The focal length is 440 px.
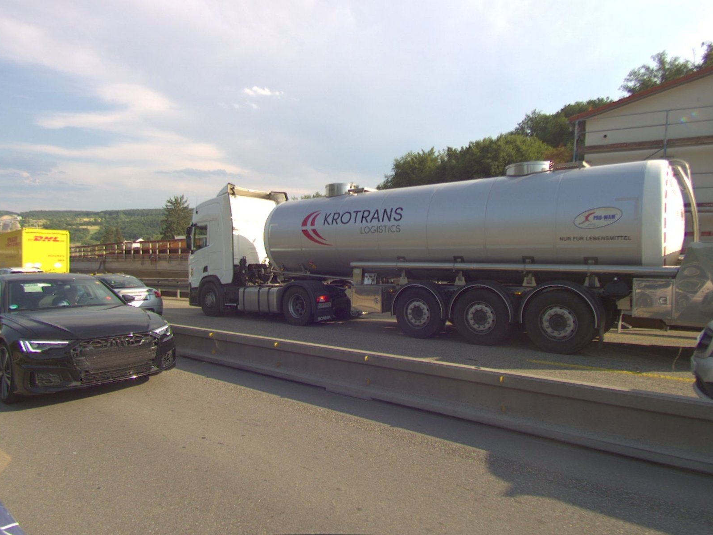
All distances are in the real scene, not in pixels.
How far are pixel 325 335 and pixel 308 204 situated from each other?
11.5 ft

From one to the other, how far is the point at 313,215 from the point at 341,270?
154 cm

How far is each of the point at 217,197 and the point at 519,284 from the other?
9003mm

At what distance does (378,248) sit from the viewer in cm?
991

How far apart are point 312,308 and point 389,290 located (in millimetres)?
2017

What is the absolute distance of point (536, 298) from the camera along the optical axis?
31.0 feet

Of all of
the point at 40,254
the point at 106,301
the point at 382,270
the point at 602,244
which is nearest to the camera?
the point at 106,301

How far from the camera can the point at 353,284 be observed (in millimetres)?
12335

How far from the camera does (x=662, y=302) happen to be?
676 cm

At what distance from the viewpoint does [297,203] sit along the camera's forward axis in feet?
39.1

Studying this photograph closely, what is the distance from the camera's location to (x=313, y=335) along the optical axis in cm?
958

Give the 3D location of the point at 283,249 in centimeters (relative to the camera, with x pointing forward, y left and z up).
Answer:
(1166, 194, 45)

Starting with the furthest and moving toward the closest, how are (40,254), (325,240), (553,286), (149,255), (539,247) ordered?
(149,255)
(40,254)
(325,240)
(553,286)
(539,247)

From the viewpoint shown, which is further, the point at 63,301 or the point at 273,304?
the point at 273,304

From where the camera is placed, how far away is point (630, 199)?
7.14m

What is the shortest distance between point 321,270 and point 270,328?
1.94 m

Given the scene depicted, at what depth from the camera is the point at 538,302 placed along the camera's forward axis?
8216mm

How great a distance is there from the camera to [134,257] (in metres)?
36.8

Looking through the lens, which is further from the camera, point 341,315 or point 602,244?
point 341,315

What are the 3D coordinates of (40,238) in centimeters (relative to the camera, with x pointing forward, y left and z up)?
(2633, 1965, 175)

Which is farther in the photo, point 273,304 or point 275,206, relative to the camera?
point 275,206

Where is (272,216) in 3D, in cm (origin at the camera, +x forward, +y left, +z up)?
(1456, 279, 164)

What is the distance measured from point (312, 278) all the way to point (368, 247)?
7.85 feet
